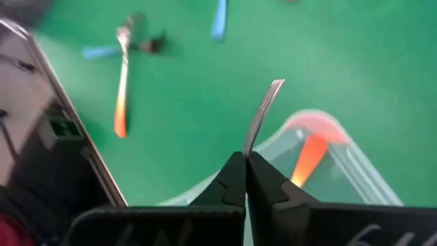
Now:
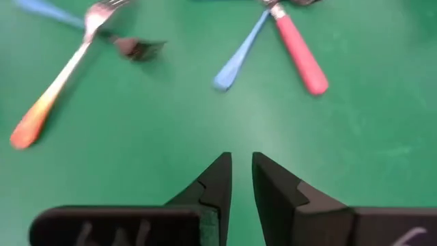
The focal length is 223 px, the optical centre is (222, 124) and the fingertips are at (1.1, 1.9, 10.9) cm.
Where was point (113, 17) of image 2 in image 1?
[134, 30]
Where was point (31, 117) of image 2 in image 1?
[118, 115]
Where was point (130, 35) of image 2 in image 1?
[147, 36]
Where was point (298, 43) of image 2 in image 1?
out of view
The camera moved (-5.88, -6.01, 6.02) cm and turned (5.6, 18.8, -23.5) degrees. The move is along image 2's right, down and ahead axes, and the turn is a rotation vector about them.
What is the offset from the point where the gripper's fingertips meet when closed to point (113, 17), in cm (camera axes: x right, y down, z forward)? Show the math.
Match in image 1: (134, 30)
Lens distortion: small
With the camera's turn undone = (134, 30) rotated by (-5.6, -18.8, 23.5) degrees = (93, -5)
Shift in y = -5 − 17 = -22 px
Pixels from centre = -5 − 124 = -129 px
Depth = (focal length × move down − pixels from centre × move ahead) ÷ shift = (223 × (-6.01) − (-129) × 6.02) ÷ (-22) = (-1340.23 − (-776.58)) ÷ (-22) = -563.65 ÷ (-22) = 25.6 cm
Right of the camera ≈ -12.6 cm
Down from the camera ≈ -12.5 cm
From the fingertips = (right, down, depth) − fingertips = (-12.6, -12.5, 25.6) − (1.1, 1.9, 10.9) = (-13.7, -14.4, 14.7) cm
Is that point where the fingertips would close? no
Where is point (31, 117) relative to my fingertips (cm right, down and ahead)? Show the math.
Match in image 1: (118, 115)
Lens distortion: small
With the camera's turn undone = (118, 115) rotated by (-5.6, -18.8, 23.5) degrees = (24, 69)
Shift in y = 69 − 117 = -48 px
Pixels from centre = 69 − 124 = -55 px
Depth = (focal length × move down − pixels from centre × move ahead) ÷ shift = (223 × (-6.01) − (-55) × 6.02) ÷ (-48) = (-1340.23 − (-331.1)) ÷ (-48) = -1009.13 ÷ (-48) = 21.0 cm
Right of the camera ≈ -18.3 cm
Down from the camera ≈ -0.7 cm
From the fingertips = (right, down, depth) − fingertips = (-18.3, -0.7, 21.0) − (1.1, 1.9, 10.9) = (-19.4, -2.6, 10.1) cm
Is that point where the fingertips would close? no
